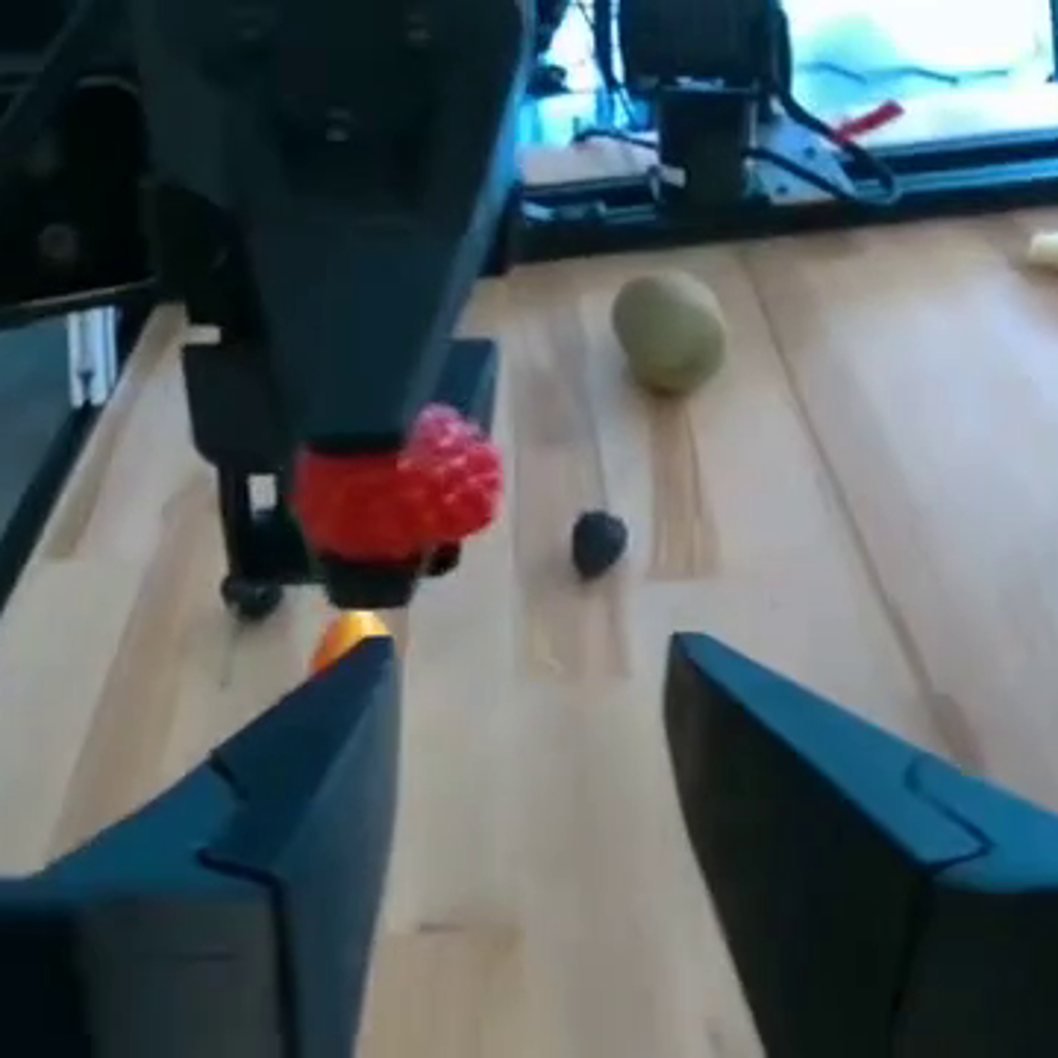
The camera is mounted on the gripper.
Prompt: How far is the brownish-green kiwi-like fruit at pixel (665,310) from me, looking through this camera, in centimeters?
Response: The distance between the lens and the brownish-green kiwi-like fruit at pixel (665,310) is 46.6 centimeters.

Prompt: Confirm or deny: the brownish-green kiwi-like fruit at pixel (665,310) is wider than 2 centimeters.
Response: Yes

